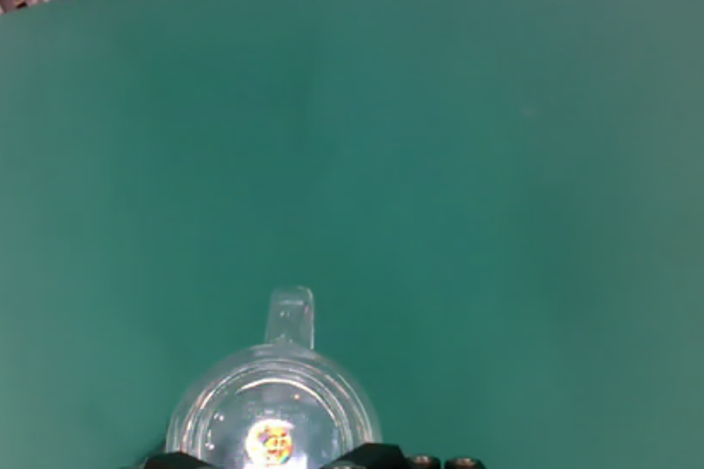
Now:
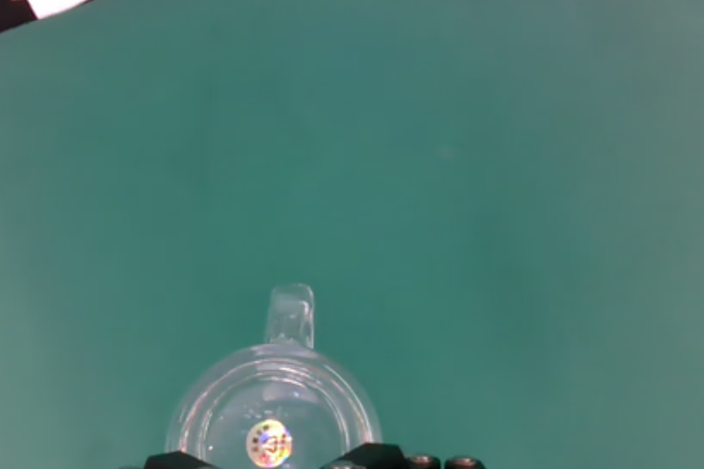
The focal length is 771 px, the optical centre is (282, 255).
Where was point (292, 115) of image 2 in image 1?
[388, 68]
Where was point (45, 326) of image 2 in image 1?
[145, 246]
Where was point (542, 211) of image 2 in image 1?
[617, 173]
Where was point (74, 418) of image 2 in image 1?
[163, 335]
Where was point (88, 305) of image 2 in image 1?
[186, 230]
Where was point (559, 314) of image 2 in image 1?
[627, 273]
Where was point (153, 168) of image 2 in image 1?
[257, 108]
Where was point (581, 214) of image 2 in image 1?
[655, 179]
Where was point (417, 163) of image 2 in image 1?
[501, 120]
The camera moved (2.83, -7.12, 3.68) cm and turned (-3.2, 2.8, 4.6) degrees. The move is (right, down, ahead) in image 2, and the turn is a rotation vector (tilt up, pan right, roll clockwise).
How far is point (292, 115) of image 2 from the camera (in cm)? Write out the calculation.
Same point in image 1: (388, 68)
Lens distortion: small
Without the rotation = (388, 68) rotated by (3.2, -2.8, -4.6) degrees = (334, 16)
Disparity in y = 16 − 115 = -99 px
Pixels from centre = 16 − 255 = -239 px
Depth = (focal length × move down − pixels from centre × move ahead) / disparity = (771 × (-7.12) − (-239) × 3.68) / (-99) = (-5489.52 − (-879.52)) / (-99) = -4610 / (-99) = 46.6 cm
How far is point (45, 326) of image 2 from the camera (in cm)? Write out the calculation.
Same point in image 1: (145, 246)
Lens distortion: small
Without the rotation = (145, 246) rotated by (3.2, -2.8, -4.6) degrees = (103, 215)
Disparity in y = 215 − 326 = -111 px
Pixels from centre = 215 − 255 = -40 px
Depth = (focal length × move down − pixels from centre × move ahead) / disparity = (771 × (-7.12) − (-40) × 3.68) / (-111) = (-5489.52 − (-147.2)) / (-111) = -5342.32 / (-111) = 48.1 cm
